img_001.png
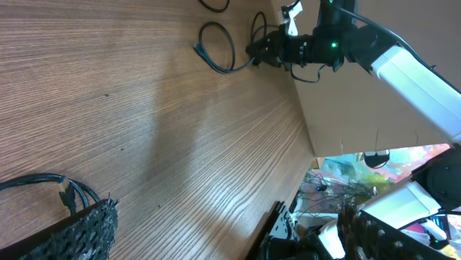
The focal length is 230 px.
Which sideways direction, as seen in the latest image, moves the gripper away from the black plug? Right.
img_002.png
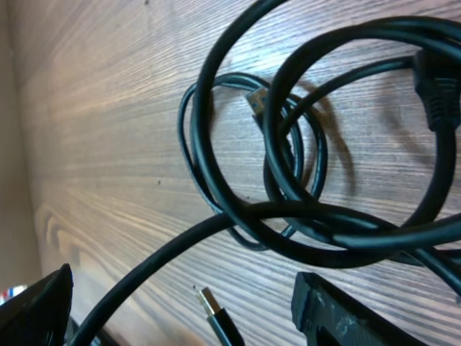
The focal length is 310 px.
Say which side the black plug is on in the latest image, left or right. Right.
